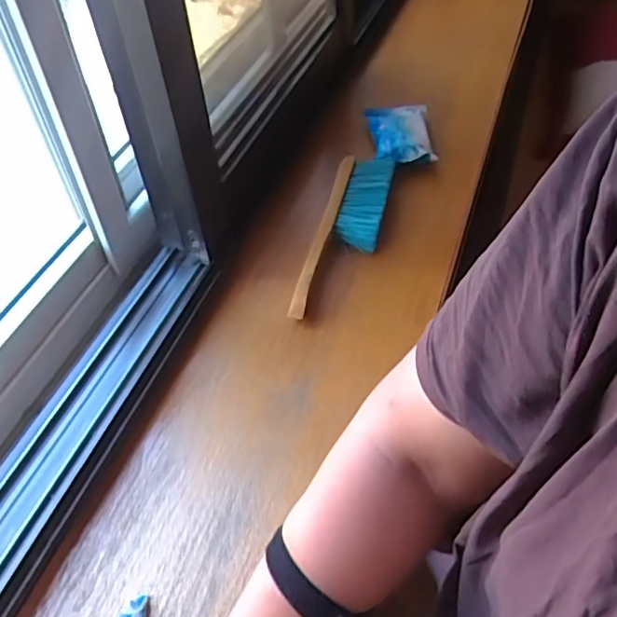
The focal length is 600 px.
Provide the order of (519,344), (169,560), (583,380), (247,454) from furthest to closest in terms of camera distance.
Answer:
1. (247,454)
2. (169,560)
3. (519,344)
4. (583,380)

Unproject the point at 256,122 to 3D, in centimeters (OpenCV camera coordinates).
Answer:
(-7.8, -27.9, 90.3)

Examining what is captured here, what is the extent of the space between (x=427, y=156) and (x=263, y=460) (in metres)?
0.588

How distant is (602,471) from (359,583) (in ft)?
0.665

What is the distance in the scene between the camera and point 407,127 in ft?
3.371

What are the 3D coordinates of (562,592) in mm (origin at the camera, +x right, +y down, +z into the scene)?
(108, 120, 255)

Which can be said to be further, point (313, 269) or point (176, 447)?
point (313, 269)

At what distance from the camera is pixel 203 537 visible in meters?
0.559

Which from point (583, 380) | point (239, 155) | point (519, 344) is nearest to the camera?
point (583, 380)

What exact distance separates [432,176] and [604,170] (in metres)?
0.740

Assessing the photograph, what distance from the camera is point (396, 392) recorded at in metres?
0.370

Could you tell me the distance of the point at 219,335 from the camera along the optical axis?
2.400ft

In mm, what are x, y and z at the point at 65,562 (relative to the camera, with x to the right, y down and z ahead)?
(-221, 231, 546)

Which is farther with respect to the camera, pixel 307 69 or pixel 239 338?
pixel 307 69

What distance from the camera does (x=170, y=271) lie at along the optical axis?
2.596 ft

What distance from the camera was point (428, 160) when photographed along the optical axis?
3.185 ft

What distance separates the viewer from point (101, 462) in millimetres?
614

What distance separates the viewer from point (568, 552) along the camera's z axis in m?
0.253

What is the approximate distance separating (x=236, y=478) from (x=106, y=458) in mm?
137

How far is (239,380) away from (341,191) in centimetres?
34.2

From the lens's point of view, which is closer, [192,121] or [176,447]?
[176,447]

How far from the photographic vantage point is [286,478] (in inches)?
23.24

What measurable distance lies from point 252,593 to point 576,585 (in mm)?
231
